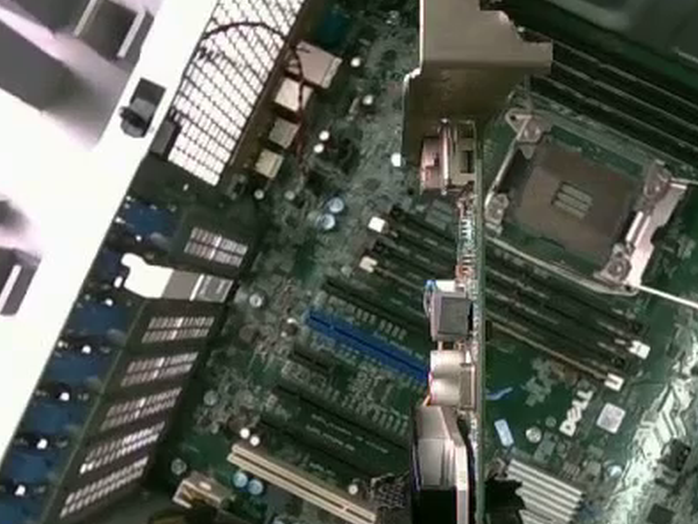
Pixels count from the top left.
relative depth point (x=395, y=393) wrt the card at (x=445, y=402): 21.4cm
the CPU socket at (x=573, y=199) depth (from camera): 36.3cm
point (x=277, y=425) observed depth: 36.8cm
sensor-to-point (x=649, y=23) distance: 34.9cm
